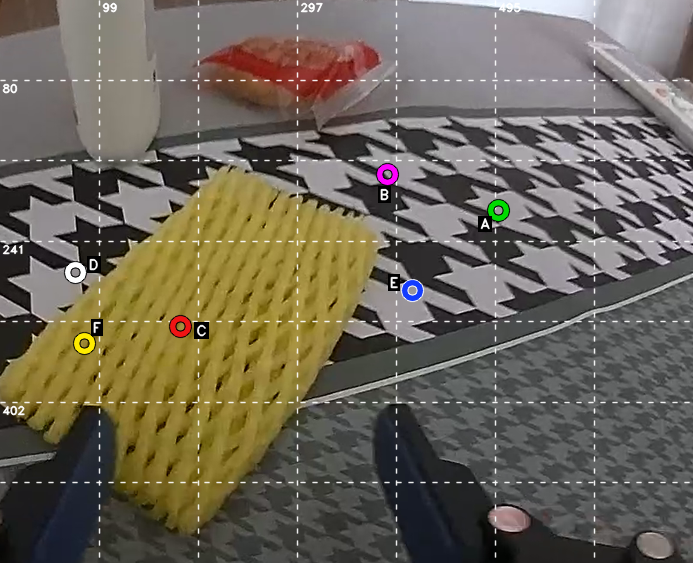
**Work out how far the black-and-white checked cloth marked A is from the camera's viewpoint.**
about 8.7 inches

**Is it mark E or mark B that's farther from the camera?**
mark B

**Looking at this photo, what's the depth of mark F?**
about 5.1 inches

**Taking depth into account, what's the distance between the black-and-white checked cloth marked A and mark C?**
about 5.6 inches

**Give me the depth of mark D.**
about 6.3 inches

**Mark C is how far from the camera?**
about 5.6 inches

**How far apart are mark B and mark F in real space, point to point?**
about 5.6 inches

